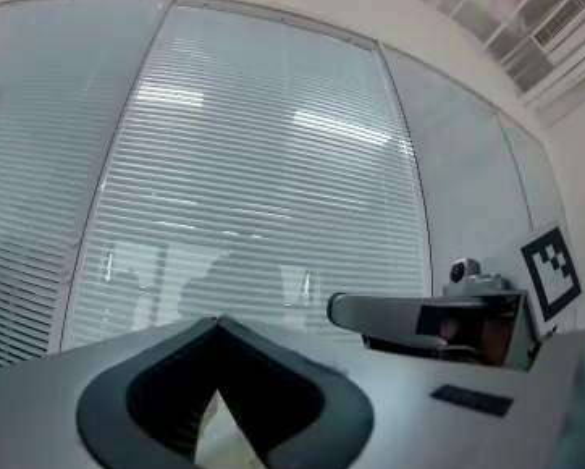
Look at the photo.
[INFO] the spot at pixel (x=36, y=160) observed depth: 40.7 centimetres
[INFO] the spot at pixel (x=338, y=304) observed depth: 18.5 centimetres
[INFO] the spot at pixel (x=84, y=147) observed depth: 47.4 centimetres
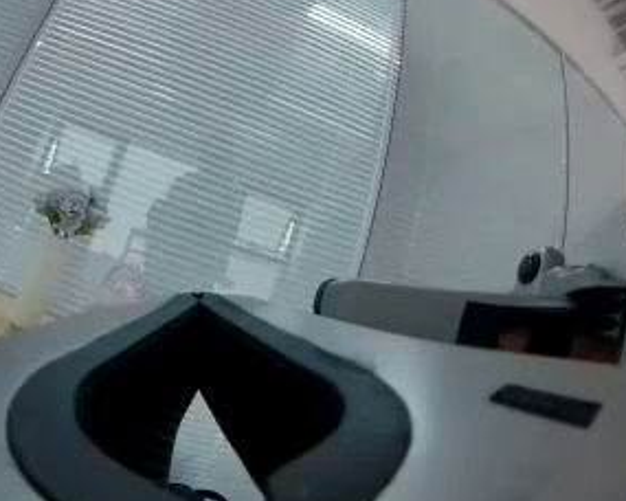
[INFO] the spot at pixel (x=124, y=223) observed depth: 69.9 centimetres
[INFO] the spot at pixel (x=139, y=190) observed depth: 70.3 centimetres
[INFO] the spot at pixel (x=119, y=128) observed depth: 65.6 centimetres
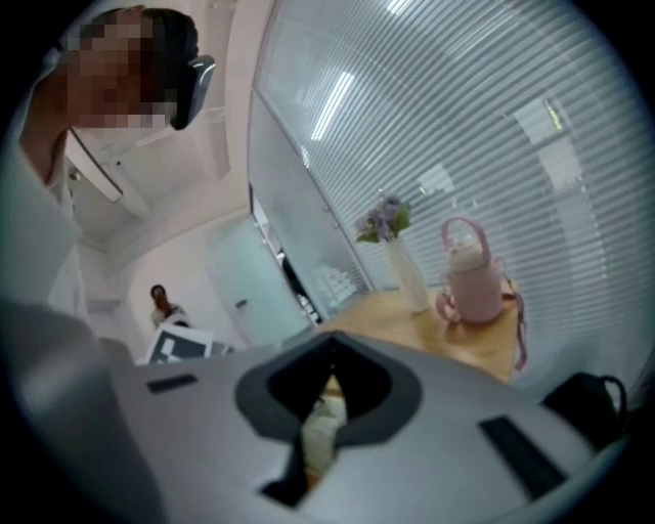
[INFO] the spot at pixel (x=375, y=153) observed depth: 42.4 centimetres
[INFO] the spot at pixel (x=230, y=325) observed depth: 198.9 centimetres
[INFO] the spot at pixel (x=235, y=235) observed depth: 227.9 centimetres
